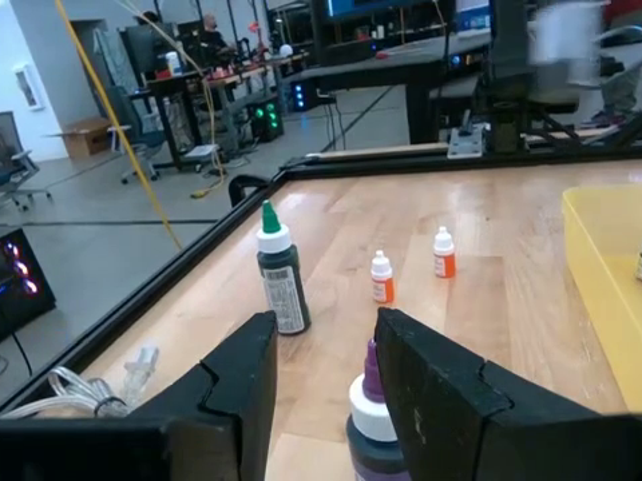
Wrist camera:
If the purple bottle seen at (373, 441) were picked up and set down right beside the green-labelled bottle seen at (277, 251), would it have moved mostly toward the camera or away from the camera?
away from the camera
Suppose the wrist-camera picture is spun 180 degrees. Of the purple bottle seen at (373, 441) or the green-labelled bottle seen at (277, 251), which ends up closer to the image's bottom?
the green-labelled bottle
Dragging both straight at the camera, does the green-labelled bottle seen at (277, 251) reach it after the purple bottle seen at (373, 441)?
yes
